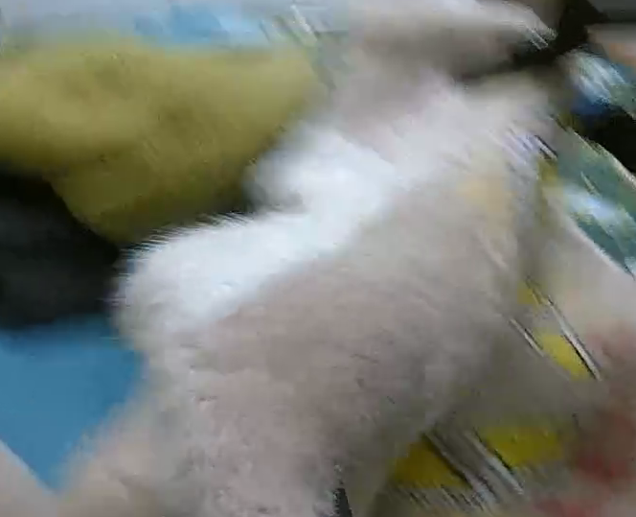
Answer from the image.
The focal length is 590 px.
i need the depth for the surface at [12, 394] It's 11.1 inches away.
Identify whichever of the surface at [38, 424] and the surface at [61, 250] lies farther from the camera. My answer is the surface at [61, 250].
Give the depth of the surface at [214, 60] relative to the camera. I'd estimate 15.0 inches.
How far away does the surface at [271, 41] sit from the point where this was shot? About 42.8 inches from the camera.
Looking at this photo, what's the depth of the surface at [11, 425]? Its depth is about 10.4 inches.
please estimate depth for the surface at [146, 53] The surface at [146, 53] sits about 15.0 inches away.
